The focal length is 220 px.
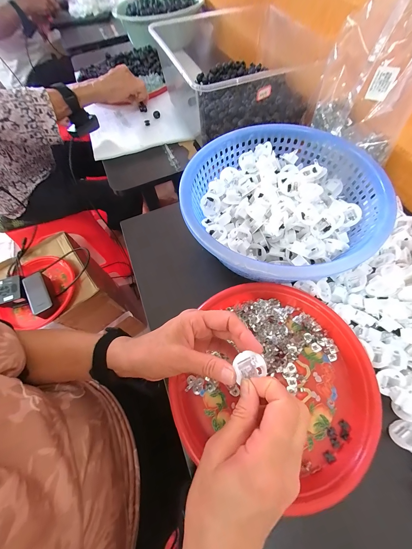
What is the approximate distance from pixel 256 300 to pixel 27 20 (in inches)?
53.43

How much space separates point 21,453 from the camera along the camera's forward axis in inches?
8.36

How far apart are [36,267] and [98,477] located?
0.65m

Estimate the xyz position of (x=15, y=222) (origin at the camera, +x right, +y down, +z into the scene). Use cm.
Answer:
(-66.6, -18.1, 77.0)

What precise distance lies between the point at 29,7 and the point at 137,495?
1558mm

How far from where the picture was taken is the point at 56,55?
1.03 meters

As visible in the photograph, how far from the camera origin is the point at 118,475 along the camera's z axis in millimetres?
283

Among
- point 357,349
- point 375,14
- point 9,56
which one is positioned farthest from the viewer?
point 9,56

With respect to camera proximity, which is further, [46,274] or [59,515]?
[46,274]

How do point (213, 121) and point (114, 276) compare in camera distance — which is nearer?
point (213, 121)

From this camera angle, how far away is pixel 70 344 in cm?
27.9

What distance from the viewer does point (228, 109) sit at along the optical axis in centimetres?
47.2

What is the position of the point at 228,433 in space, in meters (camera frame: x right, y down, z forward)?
(0.017, 0.124, 0.172)

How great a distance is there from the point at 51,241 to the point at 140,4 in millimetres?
869

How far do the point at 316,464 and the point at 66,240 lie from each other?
87.0 centimetres

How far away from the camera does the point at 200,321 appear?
0.23m

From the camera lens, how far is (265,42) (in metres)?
0.58

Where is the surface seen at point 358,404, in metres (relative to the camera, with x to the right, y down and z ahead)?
(0.181, 0.154, 0.260)

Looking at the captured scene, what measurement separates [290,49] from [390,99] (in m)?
0.41

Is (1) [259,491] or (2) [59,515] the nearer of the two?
(1) [259,491]

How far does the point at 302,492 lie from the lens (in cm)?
22.5

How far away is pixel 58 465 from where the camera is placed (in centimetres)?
23.1

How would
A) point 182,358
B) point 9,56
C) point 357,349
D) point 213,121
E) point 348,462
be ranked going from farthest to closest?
point 9,56, point 213,121, point 357,349, point 348,462, point 182,358
